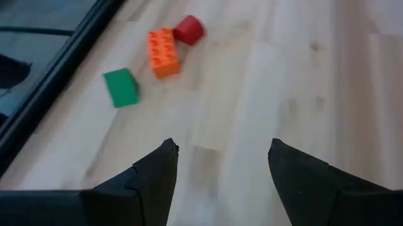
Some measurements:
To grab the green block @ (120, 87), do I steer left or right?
left
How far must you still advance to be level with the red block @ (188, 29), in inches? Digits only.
7.3
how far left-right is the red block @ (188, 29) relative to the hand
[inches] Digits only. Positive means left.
+1.2
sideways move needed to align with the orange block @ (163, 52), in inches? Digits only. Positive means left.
+2.3
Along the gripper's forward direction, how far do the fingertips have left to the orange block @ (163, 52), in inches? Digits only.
6.2
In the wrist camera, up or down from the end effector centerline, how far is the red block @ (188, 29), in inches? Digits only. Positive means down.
-2.8
